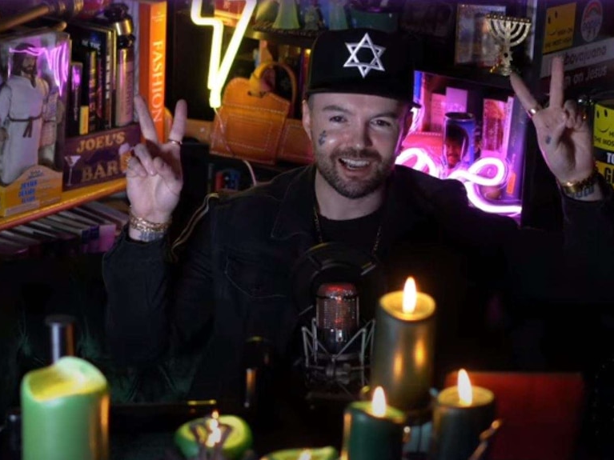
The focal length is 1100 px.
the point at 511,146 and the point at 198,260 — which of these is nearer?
the point at 198,260

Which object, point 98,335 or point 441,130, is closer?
point 98,335

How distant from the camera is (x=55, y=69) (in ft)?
9.42

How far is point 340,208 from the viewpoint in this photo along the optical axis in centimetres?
231

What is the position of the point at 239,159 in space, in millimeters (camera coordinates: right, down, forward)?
(-207, -216, 3372)

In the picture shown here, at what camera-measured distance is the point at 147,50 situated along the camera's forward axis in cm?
324

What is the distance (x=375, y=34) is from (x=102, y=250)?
49.2 inches

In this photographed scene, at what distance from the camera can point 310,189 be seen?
92.6 inches

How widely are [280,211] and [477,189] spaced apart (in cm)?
72

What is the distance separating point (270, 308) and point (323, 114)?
16.3 inches

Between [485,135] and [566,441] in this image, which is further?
[485,135]

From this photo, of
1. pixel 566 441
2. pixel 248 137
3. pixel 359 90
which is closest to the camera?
pixel 566 441

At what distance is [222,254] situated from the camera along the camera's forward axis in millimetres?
2313

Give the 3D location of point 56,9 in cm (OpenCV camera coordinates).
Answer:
(-68, -60, 296)

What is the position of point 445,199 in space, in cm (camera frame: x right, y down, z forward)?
(30, -7, 241)

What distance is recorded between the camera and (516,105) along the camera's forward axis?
2748 mm

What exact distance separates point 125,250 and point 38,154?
97 cm

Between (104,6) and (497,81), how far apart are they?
3.81 feet

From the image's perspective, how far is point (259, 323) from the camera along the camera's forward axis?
227cm

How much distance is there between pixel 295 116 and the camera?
11.1 ft

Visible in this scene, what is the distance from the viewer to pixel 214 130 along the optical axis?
346cm

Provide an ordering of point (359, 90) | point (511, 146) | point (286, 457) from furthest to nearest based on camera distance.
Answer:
point (511, 146), point (359, 90), point (286, 457)

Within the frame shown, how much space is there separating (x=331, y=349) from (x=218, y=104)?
1.85 metres
